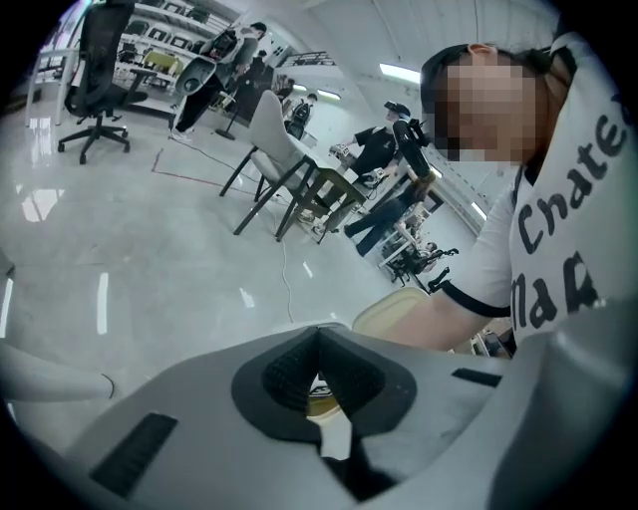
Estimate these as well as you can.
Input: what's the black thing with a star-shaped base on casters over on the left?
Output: it's an office chair.
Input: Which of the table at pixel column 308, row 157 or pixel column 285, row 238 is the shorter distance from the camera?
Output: table at pixel column 308, row 157
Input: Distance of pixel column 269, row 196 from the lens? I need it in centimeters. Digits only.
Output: 81.2
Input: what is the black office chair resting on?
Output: it's resting on the shiny grey floor.
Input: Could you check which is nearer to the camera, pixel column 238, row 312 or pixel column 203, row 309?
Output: pixel column 203, row 309
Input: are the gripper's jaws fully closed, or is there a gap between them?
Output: there's a gap between the jaws.
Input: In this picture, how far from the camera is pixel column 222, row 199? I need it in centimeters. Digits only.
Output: 104.1
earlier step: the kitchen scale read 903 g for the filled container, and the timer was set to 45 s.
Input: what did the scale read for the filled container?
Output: the scale read 903 g.
